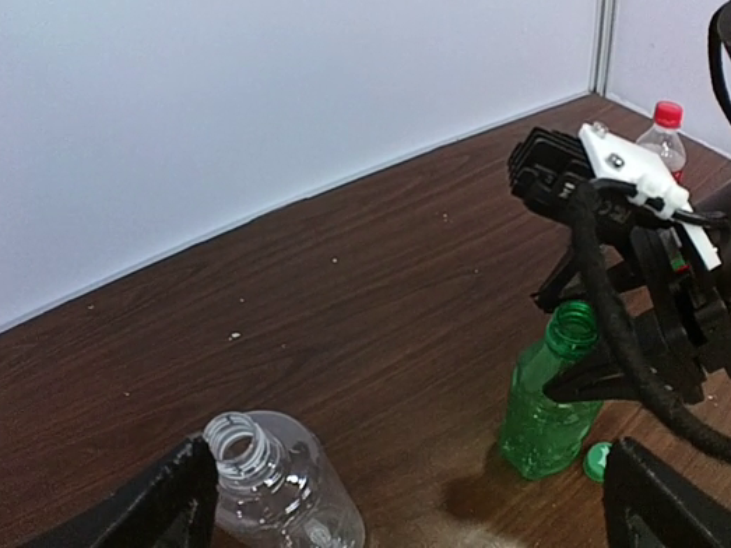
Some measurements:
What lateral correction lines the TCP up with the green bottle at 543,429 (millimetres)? Right 81 mm
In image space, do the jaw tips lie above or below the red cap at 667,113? Below
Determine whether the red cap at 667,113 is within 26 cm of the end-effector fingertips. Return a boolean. False
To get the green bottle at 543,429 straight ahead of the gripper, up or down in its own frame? Down
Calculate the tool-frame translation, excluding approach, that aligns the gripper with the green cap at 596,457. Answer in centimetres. Right 14.0 cm / down 19.5 cm
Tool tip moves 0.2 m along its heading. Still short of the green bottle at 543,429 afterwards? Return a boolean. False
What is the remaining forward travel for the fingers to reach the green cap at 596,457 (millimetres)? 143 mm
